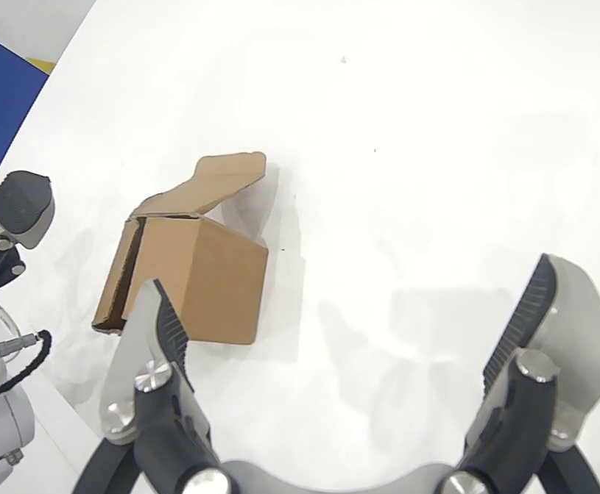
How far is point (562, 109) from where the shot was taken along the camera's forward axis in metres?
0.231

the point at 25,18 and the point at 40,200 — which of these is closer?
the point at 40,200

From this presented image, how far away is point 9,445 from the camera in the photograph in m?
0.293

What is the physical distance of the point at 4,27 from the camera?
2783 millimetres

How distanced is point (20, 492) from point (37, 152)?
58.98 inches

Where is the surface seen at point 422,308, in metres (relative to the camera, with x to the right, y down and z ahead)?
(0.087, 0.042, 0.235)

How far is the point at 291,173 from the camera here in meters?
0.317

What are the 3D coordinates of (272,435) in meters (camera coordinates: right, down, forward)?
(-0.017, 0.139, 0.256)

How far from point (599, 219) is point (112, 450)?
0.267 m

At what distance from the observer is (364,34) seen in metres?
0.327

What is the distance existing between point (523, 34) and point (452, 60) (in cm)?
5.4

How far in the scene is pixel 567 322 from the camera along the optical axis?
72mm

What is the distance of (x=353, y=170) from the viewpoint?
290 millimetres

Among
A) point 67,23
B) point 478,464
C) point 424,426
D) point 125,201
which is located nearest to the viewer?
point 478,464

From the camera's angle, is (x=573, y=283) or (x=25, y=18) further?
(x=25, y=18)

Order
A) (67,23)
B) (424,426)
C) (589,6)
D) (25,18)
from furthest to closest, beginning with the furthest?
(25,18), (67,23), (589,6), (424,426)

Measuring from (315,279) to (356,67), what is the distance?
0.638 feet

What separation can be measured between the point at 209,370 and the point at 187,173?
200 millimetres

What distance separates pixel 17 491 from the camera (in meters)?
1.335

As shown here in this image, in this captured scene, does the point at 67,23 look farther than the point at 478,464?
Yes

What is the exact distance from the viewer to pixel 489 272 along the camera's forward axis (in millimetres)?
222

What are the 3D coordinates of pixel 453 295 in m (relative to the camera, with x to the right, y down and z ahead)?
(0.105, 0.033, 0.228)

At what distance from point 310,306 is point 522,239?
15.4cm
